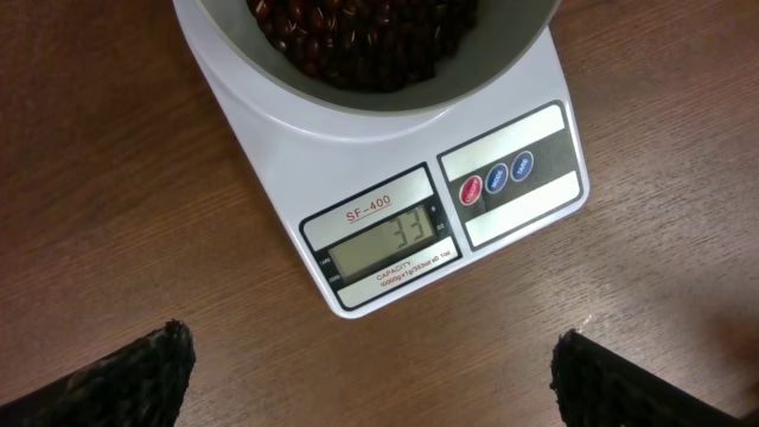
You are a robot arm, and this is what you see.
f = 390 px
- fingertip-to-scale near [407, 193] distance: 10.4 cm
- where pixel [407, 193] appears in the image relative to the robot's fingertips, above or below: above
